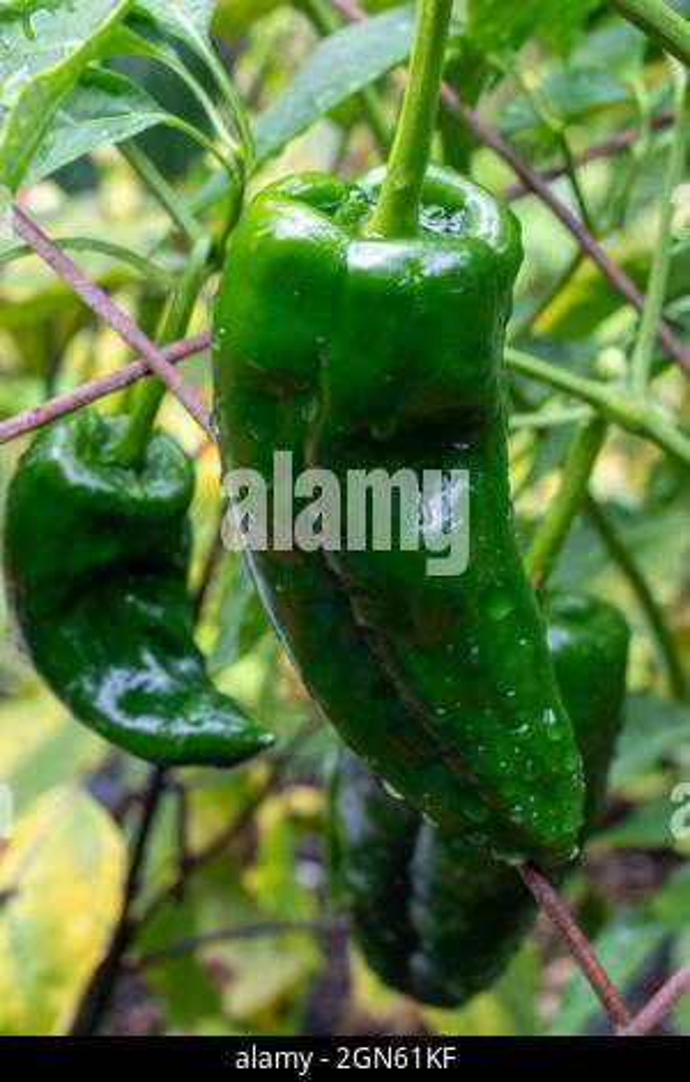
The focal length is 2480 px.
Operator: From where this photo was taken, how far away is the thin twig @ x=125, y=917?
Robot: ~68.8 centimeters
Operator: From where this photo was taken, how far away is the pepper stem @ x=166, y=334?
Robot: ~46.3 centimeters
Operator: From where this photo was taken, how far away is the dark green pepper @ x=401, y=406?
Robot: ~39.8 centimeters
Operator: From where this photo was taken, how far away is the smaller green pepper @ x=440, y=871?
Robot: ~54.0 centimeters
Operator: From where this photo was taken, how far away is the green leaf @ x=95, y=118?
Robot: ~45.4 centimeters
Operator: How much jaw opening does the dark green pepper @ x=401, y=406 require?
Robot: ~4.4 centimeters
